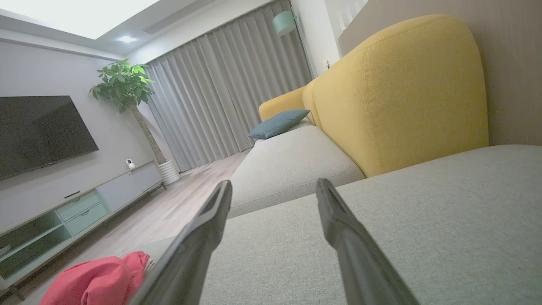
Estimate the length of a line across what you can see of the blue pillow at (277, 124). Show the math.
True size ≈ 51.5 cm
Opposite edges: (254, 138), (305, 109)
Apparent size = sqrt((305 - 254)^2 + (138 - 109)^2) = 59 px
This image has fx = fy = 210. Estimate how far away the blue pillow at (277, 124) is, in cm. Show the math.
Depth = focal length * true size / apparent size = 210 * 51.5 / 59 = 183.3 cm
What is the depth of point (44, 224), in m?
1.684
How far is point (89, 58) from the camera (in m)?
2.938
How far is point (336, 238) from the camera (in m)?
0.081
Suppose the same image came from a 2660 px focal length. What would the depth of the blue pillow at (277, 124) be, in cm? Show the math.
Depth = focal length * true size / apparent size = 2660 * 51.5 / 59 = 2321.9 cm
